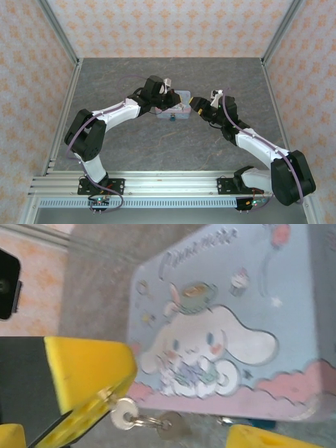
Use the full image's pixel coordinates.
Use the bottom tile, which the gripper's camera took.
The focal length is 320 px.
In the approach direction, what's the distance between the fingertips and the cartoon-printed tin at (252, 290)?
~10.1 centimetres
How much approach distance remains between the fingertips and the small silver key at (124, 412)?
~4.6 centimetres
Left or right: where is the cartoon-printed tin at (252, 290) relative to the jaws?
Right
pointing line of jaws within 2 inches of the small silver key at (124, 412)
Yep
